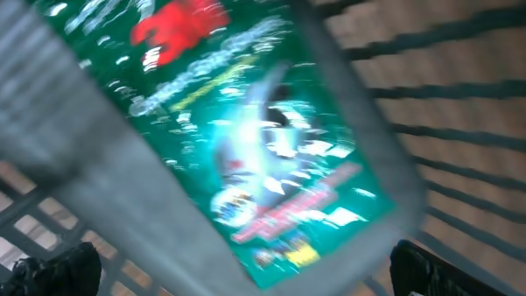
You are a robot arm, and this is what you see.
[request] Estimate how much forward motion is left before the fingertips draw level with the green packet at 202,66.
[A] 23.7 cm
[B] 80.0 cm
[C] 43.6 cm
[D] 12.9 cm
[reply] D
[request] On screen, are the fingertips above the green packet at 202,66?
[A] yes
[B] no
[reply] B
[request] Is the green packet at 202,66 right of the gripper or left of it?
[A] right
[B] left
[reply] B
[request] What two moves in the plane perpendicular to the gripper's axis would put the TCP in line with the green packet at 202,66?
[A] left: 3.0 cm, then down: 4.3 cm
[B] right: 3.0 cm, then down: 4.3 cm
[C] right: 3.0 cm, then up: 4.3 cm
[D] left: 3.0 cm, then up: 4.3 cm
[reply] D
